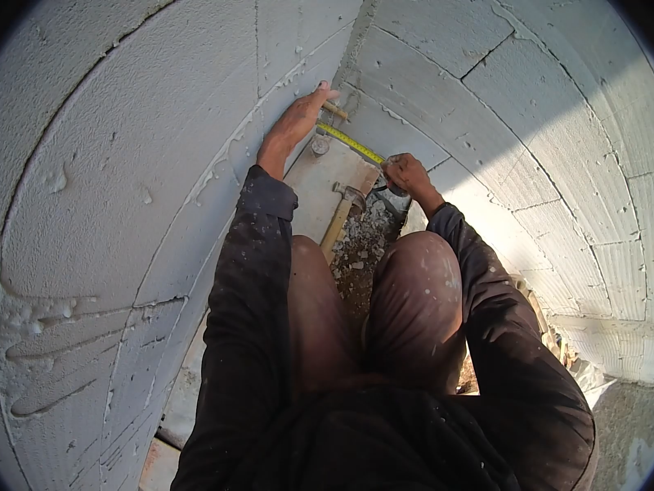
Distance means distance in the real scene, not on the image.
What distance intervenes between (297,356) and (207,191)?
25.4cm

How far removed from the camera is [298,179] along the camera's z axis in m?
0.74

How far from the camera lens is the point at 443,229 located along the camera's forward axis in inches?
15.82

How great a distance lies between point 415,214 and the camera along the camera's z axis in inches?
29.06

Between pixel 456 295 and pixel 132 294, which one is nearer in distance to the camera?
pixel 132 294

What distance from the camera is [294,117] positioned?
342 mm

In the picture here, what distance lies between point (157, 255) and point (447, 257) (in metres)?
0.39

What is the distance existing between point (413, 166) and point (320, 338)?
0.37m

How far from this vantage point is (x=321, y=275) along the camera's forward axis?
376mm

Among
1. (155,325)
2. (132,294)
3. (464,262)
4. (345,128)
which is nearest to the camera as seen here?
(132,294)

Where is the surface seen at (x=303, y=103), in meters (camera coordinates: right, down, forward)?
(-0.035, -0.220, 0.344)

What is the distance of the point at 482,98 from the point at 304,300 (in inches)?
20.24

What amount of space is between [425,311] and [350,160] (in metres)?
0.58

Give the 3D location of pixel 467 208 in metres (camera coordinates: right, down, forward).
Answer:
(0.471, -0.131, 0.747)

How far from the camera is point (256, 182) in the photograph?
316 mm

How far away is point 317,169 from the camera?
2.500ft

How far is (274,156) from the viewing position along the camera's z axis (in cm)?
33.8

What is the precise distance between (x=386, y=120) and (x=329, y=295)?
49.0 centimetres

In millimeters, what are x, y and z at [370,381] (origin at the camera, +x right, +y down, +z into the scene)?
(68, 211, 350)

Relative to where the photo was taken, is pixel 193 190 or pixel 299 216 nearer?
pixel 193 190

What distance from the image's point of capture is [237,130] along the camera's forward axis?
27.2 centimetres

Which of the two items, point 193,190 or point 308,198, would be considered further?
point 308,198

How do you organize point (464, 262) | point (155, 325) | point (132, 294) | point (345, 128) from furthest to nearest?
point (345, 128)
point (464, 262)
point (155, 325)
point (132, 294)
